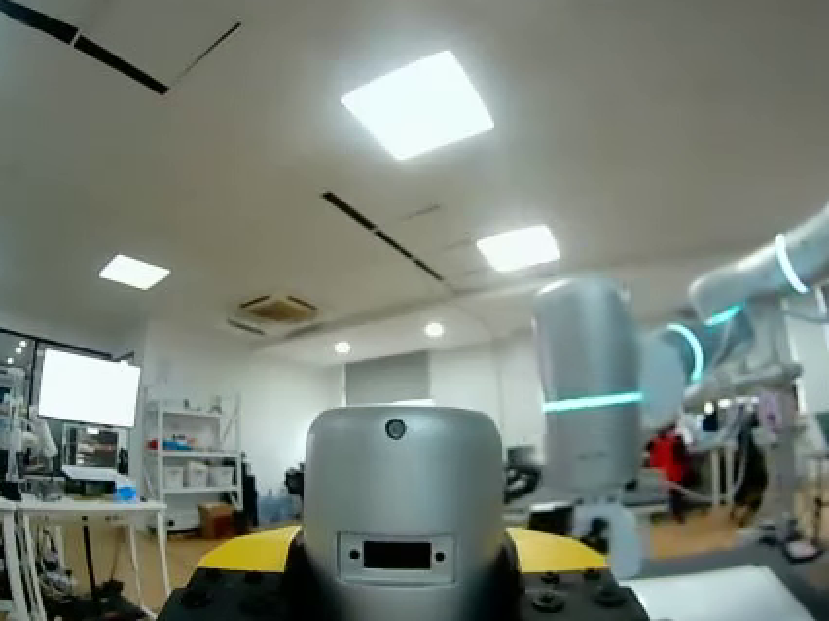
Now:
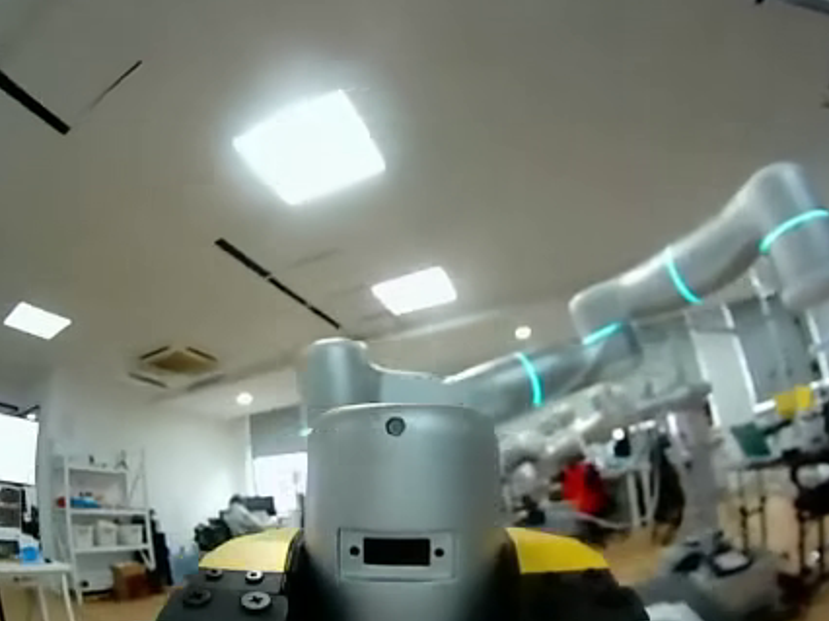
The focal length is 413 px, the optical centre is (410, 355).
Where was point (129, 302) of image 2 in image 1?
[231, 254]
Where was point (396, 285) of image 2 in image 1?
[500, 241]
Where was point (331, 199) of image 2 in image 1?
[439, 155]
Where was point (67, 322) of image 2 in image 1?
[165, 272]
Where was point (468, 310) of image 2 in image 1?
[571, 271]
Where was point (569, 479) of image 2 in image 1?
[658, 449]
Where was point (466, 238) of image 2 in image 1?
[571, 198]
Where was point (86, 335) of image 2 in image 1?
[184, 286]
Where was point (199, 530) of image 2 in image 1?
[290, 474]
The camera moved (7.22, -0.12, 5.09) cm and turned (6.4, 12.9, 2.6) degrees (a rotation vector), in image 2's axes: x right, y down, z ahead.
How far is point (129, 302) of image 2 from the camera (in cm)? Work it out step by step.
In image 1: (231, 254)
Lens distortion: too large to triangulate
Estimated depth ≈ 276.3 cm
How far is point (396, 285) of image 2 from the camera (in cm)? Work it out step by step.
In image 1: (500, 241)
Lens distortion: small
Without the rotation = (500, 241) rotated by (-6.4, -12.9, -2.6) degrees = (401, 290)
Parallax in x = 401 - 396 = 5 px, too small to triangulate
Estimated depth ≈ 336.3 cm
